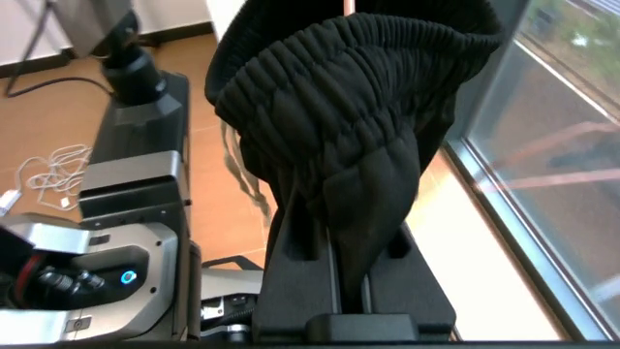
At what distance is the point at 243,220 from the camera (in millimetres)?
1338

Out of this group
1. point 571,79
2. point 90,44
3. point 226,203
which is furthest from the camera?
point 226,203

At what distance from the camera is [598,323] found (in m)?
1.01

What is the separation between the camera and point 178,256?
1.337ft

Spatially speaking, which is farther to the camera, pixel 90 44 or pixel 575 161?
pixel 575 161

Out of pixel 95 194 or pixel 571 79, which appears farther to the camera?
pixel 571 79

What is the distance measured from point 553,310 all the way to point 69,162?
7.059 feet

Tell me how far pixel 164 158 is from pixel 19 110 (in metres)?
2.15

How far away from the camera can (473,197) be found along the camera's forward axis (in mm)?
1308

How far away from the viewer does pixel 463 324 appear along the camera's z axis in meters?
1.04

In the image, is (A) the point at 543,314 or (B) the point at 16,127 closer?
(A) the point at 543,314

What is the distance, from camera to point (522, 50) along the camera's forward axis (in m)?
1.05

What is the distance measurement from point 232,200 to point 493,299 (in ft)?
3.55

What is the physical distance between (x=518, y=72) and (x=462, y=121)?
37.4cm

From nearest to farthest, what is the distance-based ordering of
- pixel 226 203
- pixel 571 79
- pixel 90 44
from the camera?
1. pixel 90 44
2. pixel 571 79
3. pixel 226 203

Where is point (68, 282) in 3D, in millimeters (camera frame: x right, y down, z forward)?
(-282, 125, 362)

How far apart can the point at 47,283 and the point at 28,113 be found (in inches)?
83.41

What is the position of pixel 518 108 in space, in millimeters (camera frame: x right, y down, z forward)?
(770, -250, 1148)

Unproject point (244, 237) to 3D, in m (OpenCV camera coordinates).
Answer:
(-0.266, 0.251, 1.291)

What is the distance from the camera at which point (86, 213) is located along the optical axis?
1.435 feet

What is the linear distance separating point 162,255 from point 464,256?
1.11 m

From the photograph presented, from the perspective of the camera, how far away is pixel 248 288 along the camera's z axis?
0.97 meters

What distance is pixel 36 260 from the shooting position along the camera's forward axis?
0.31 m
